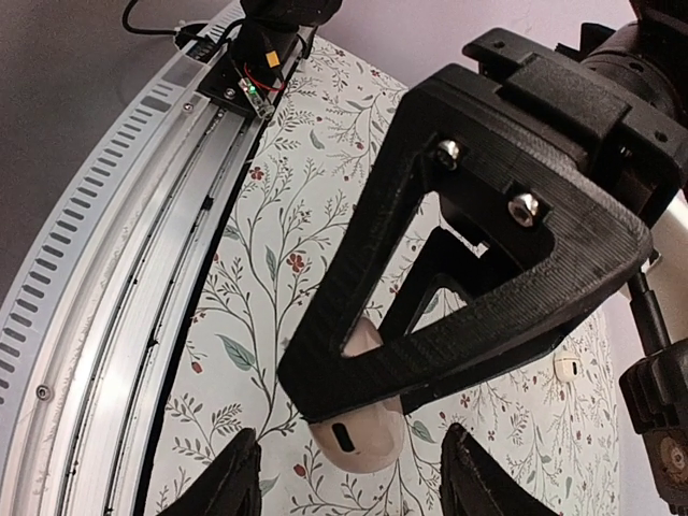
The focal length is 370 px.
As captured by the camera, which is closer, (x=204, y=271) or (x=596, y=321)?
(x=204, y=271)

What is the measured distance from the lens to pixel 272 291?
0.931ft

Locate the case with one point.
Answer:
(360, 439)

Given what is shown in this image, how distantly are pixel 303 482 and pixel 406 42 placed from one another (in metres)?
0.622

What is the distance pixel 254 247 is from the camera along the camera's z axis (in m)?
0.292

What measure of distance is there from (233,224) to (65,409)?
0.193 meters

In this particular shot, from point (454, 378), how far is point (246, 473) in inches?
2.89

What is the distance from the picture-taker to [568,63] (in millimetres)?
68

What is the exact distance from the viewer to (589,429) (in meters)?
0.431

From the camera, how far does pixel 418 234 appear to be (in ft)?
1.314

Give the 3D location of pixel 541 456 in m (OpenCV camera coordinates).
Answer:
(0.239, 0.244, 0.357)

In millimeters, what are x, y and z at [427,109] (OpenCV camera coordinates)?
(18, -33, 76)

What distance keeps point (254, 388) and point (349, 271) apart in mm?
199

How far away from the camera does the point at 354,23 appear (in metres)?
0.524

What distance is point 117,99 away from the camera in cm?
27.8

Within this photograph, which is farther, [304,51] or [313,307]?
[304,51]

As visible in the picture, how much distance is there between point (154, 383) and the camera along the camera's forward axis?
210mm

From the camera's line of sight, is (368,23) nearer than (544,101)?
No
